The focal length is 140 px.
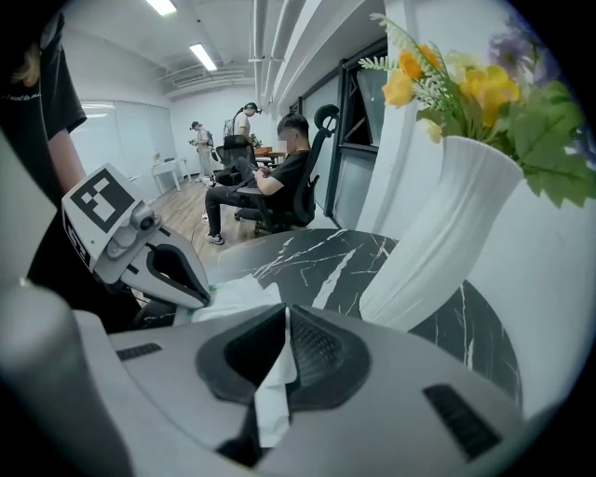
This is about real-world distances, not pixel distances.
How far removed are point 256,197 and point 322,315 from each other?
86.0cm

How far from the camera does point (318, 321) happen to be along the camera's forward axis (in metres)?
0.079

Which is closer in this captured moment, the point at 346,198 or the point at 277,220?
the point at 277,220

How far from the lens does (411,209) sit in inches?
17.01

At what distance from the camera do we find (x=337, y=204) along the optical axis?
63.23 inches

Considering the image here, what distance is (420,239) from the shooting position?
0.104m

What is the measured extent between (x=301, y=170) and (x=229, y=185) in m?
0.982

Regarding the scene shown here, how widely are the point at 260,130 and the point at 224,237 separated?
343.5 centimetres

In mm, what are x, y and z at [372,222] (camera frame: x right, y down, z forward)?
(389, -71, 612)

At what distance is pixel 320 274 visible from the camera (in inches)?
10.07

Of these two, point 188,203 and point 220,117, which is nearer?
point 188,203

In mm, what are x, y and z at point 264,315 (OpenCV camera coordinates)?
(-18, 55, 90)

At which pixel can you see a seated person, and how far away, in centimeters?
(284, 182), 78.9 centimeters

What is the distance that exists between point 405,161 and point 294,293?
2.022 feet

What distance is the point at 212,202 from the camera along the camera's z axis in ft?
3.966

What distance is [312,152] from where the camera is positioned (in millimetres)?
709

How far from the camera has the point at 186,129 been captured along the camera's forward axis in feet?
9.379

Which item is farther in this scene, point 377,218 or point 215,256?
point 377,218
